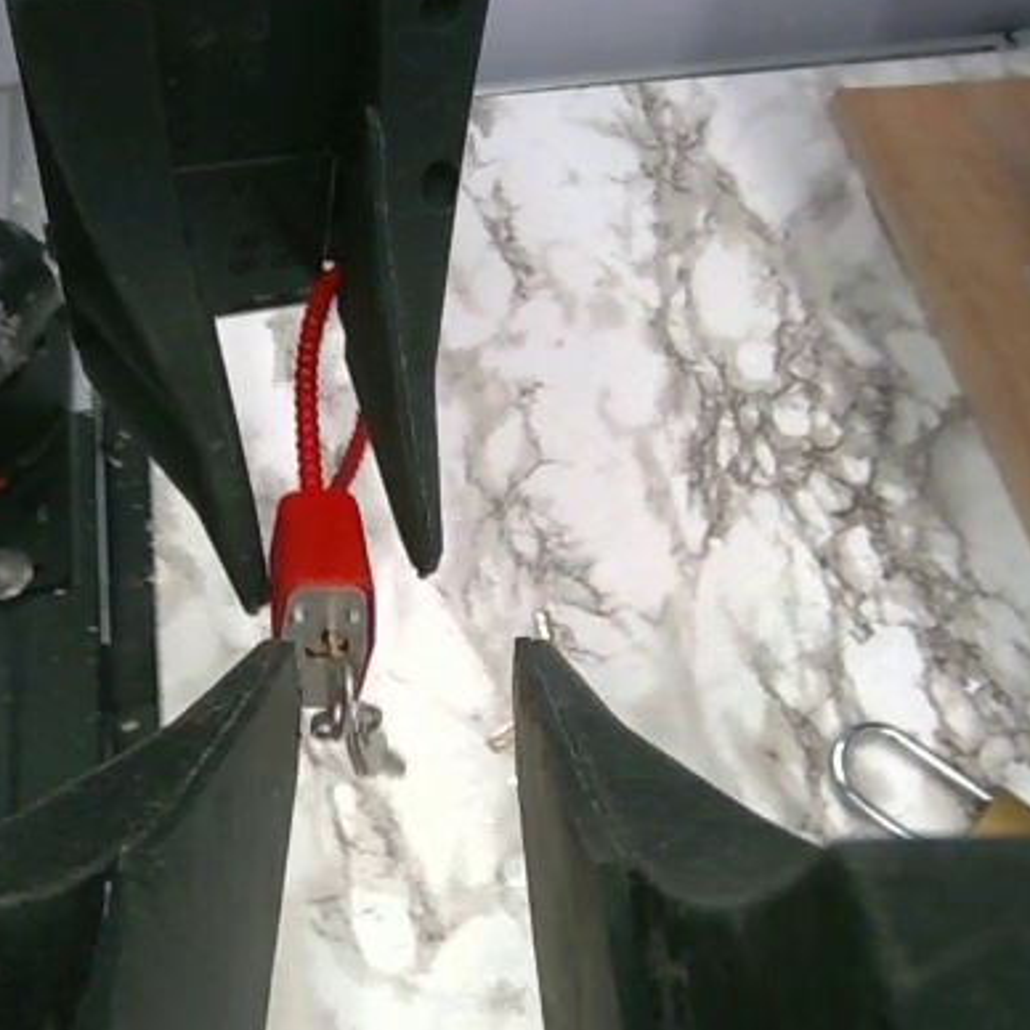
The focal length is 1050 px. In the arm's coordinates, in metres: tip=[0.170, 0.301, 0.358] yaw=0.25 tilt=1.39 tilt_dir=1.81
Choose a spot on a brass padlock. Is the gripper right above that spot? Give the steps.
Brass padlock: at (1004, 813)
Spot straight below the gripper: (403, 972)
Error right in the picture ~ 0.274 m
Error up in the picture ~ 0.063 m
Picture right, in the arm's axes = (cos(yaw), sin(yaw)) = (cos(0.25), sin(0.25)) = (0.969, 0.247)
Picture up, in the arm's axes = (-sin(yaw), cos(yaw)) = (-0.247, 0.969)
Move = error right * picture right + error up * picture up = 0.274 * (0.969, 0.247) + 0.063 * (-0.247, 0.969) = (0.250, 0.129) m
Target = tip + move = (0.170, 0.301) + (0.250, 0.129) = (0.420, 0.430) m
Length of the move = sqrt(0.250**2 + 0.129**2) = 0.281 m
Lined up (within 0.02 m)? 0.281 >= 0.02, so no
